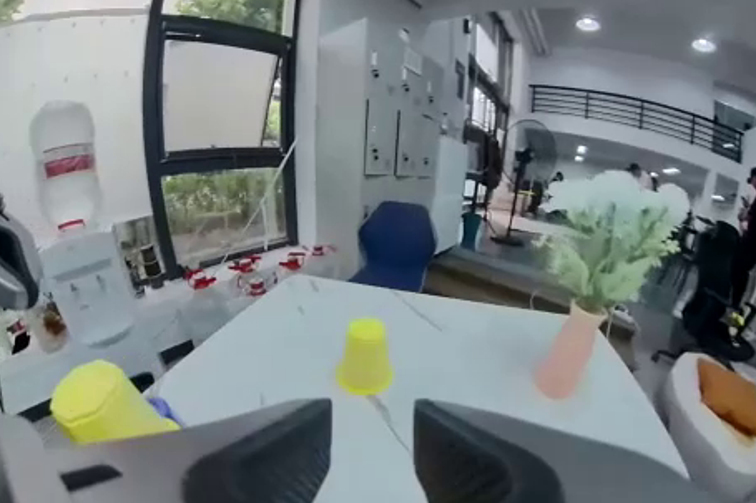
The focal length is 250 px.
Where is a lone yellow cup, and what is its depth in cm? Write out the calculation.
Position in the image: (366, 356)
Edges: (343, 356), (387, 356)
Span in pixels = 387 - 343 = 44 px
Physical span ~ 5.3 cm
Depth = focal length * physical span / span in pixels = 250 * 5.3 / 44 = 30.1 cm
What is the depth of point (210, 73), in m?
1.16
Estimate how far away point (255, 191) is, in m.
1.73
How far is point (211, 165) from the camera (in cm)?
133.4
